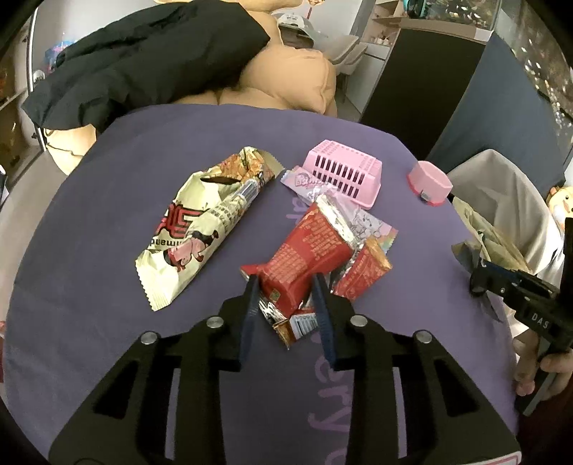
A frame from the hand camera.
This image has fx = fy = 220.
1. Nearer to camera: the spot at pixel (145, 246), or the spot at pixel (140, 194)?
The spot at pixel (145, 246)
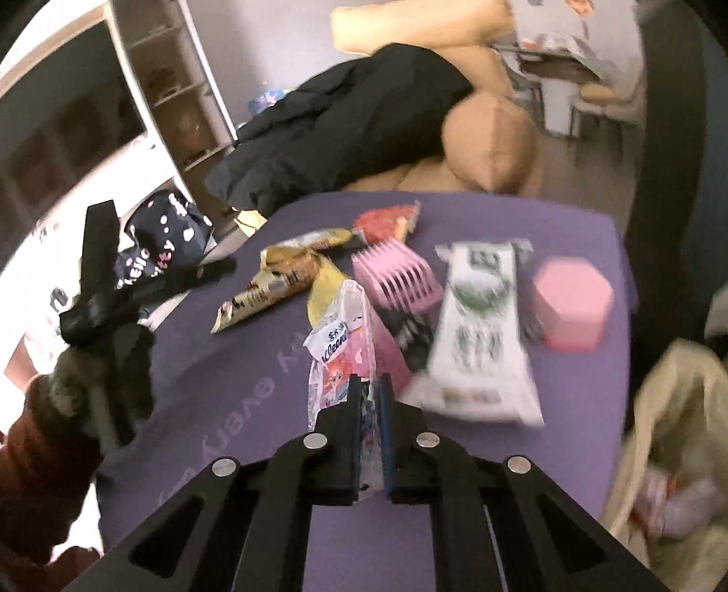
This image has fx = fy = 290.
2. Nearer to camera: the spot at pixel (311, 275), or the spot at pixel (146, 157)?
The spot at pixel (311, 275)
